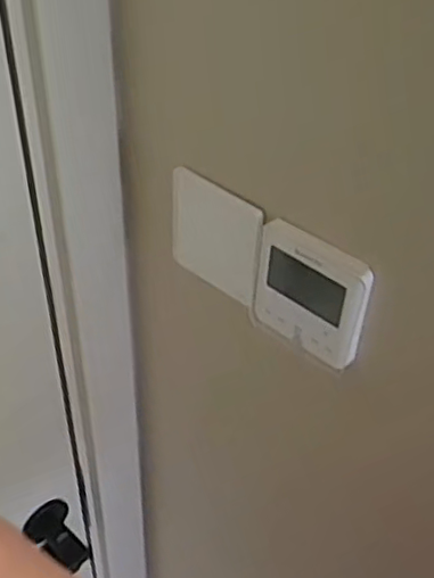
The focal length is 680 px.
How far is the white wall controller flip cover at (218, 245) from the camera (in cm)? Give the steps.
Edge pixels: (175, 168), (249, 308)
Real size ~ 11.8 cm
Size in the image = sqrt((249 - 175)**2 + (308 - 168)**2) = 158 px
Distance from the camera = focal length * real size / size in the image = 680 * 11.8 / 158 = 50.8 cm
